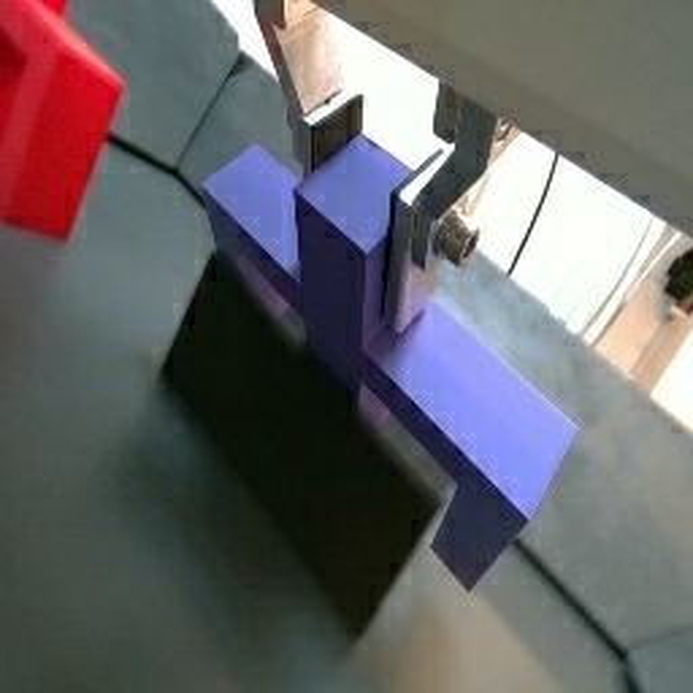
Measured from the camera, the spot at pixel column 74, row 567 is 103mm away.
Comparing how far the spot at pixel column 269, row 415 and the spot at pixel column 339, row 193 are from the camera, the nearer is the spot at pixel column 339, row 193.
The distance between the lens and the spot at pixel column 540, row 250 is 561mm.
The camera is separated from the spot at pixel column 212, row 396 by 177mm.
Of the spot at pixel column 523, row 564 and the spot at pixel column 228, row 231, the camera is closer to the spot at pixel column 228, row 231.
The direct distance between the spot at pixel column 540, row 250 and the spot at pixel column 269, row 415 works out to 507mm.
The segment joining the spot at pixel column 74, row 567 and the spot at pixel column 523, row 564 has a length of 314mm.
